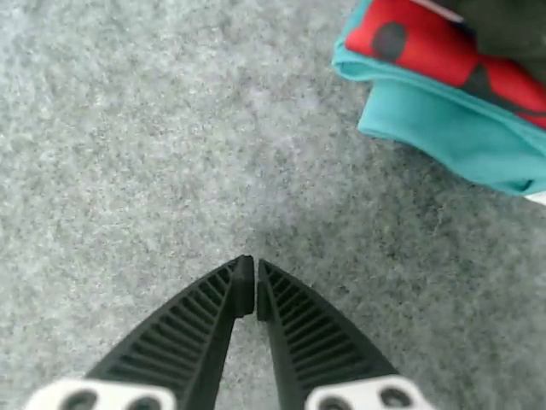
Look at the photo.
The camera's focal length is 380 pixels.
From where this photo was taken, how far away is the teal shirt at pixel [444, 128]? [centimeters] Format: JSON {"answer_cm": 10.7}
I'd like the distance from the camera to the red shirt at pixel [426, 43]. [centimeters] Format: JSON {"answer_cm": 9.6}
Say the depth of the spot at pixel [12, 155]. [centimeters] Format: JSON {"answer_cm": 15.2}
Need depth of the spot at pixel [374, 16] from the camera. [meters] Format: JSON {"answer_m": 0.102}
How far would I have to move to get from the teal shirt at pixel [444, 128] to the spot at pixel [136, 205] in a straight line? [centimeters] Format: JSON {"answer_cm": 10.8}
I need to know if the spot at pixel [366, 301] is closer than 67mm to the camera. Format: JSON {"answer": false}
